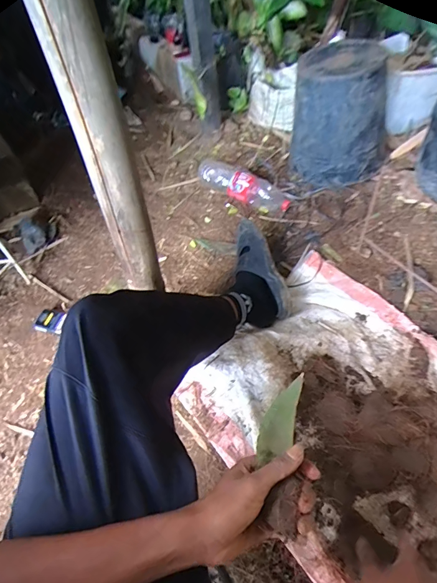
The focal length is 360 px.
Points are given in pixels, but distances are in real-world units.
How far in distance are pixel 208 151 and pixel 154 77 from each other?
0.70 meters

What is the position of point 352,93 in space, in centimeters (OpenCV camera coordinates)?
(36.2, -53.8, 97.5)

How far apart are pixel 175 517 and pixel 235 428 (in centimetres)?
40.1

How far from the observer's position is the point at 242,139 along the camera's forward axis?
4.670 ft

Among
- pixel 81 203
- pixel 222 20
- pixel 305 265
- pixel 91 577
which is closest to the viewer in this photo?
pixel 91 577

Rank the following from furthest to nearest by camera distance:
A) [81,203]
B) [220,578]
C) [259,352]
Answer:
1. [81,203]
2. [259,352]
3. [220,578]

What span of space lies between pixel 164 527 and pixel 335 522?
1.345 ft

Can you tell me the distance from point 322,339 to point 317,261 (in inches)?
9.60

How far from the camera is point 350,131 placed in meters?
1.04

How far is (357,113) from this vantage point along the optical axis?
1.01 metres

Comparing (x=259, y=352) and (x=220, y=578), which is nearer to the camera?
(x=220, y=578)

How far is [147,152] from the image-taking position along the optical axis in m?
1.42

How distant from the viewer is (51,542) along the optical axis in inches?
12.28

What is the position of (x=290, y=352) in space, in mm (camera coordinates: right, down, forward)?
(162, 137, 809)

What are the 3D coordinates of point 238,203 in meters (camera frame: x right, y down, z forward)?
(0.067, -0.290, 1.193)

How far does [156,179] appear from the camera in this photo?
1311 millimetres

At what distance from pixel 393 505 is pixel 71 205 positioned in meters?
1.21

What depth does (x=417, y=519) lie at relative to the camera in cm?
59.9

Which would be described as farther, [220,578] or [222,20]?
[222,20]

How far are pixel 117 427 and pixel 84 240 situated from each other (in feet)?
2.70

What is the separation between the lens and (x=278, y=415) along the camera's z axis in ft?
1.39

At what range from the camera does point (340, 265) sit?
0.96 metres

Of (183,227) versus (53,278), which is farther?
(183,227)
